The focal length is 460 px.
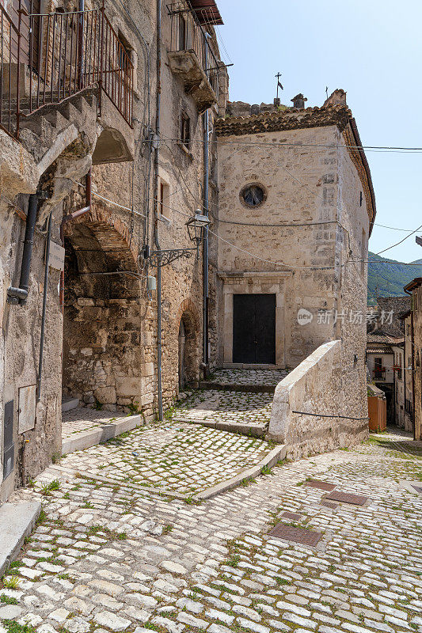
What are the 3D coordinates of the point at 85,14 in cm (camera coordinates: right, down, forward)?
(-170, -407, 614)

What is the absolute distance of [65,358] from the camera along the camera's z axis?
838cm

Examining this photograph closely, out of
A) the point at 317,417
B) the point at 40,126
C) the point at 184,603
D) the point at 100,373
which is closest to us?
the point at 184,603

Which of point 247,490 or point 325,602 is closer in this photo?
point 325,602

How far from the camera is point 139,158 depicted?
848 cm

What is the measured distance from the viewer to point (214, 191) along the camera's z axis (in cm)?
1391

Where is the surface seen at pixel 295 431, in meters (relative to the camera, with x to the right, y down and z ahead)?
(1.60, 2.18, 8.62)

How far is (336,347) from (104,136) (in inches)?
340

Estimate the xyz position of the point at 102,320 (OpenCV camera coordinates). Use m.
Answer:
(-2.02, 0.08, 8.47)

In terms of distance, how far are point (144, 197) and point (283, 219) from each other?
6.18 metres

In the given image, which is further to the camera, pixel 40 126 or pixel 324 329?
pixel 324 329

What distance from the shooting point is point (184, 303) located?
35.9 feet

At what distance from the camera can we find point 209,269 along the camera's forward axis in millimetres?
13312

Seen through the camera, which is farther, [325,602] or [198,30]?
[198,30]

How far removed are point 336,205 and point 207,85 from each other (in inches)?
194

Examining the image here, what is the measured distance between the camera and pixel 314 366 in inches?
401

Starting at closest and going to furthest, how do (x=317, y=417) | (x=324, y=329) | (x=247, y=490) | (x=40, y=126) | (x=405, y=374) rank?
1. (x=40, y=126)
2. (x=247, y=490)
3. (x=317, y=417)
4. (x=324, y=329)
5. (x=405, y=374)

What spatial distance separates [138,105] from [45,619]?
803 centimetres

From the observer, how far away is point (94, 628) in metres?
2.71

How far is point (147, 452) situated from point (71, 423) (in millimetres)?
1411

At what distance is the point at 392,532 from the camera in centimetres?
493

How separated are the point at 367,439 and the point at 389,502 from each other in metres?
12.8

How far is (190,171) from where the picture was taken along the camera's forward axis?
11.6 m
